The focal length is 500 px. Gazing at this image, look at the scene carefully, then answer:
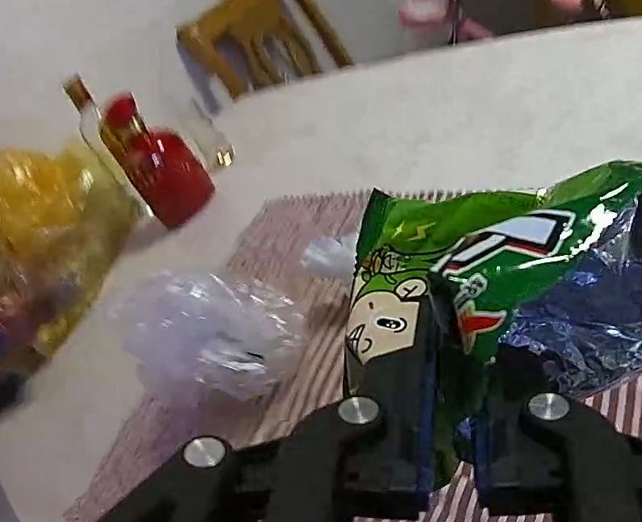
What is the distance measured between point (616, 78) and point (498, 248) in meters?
0.45

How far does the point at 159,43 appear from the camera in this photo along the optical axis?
3.307ft

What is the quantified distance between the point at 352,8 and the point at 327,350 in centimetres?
143.3

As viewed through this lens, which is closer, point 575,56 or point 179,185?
point 575,56

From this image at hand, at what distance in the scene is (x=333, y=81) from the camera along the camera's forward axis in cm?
79.6

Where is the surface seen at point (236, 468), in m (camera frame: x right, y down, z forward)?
(-0.016, 0.035, 0.078)

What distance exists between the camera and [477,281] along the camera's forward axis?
0.319ft

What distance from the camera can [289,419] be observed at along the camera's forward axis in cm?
35.5

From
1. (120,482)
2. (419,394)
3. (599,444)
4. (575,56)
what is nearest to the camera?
(599,444)

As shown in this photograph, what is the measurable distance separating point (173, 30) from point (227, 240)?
27.57 inches

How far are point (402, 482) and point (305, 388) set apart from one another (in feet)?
1.00

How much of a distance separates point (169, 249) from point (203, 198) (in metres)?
0.09

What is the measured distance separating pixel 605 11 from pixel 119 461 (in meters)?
0.93

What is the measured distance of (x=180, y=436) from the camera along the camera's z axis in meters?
0.41

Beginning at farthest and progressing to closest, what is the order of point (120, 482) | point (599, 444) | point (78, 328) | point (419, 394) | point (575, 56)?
point (78, 328) → point (575, 56) → point (120, 482) → point (419, 394) → point (599, 444)

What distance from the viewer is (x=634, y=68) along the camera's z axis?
41.4 centimetres

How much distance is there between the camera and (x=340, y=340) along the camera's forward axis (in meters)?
0.39

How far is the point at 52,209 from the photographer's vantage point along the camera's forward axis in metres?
0.66

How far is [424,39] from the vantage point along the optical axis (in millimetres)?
1424

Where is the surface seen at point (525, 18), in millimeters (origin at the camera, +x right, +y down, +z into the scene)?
(733, -904, 1561)

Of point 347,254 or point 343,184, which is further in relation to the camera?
point 343,184

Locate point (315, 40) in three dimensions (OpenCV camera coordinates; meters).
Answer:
(-0.036, -0.611, 1.300)
